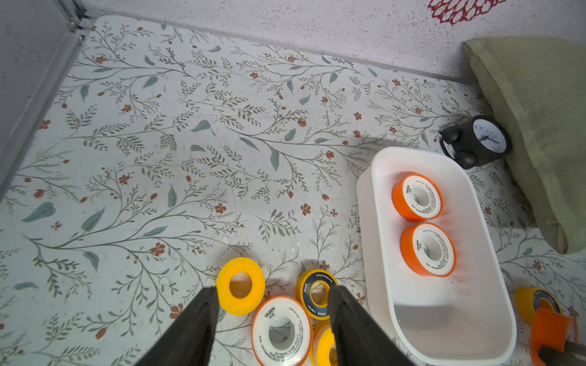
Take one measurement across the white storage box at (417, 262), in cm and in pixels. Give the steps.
Real size ≈ 17.2 cm
Endpoints: (365, 279), (490, 240)
Size in pixels = √((490 - 365)² + (279 - 240)²) = 131 px
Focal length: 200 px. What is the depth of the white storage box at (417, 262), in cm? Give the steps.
Distance from the camera = focal length × real size / size in pixels = 200 × 17.2 / 131 = 26.3 cm
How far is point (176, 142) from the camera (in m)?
0.313
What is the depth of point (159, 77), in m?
0.348
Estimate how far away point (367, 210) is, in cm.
28.5
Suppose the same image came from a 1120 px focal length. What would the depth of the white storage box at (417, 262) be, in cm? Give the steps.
Distance from the camera = focal length × real size / size in pixels = 1120 × 17.2 / 131 = 147.1 cm
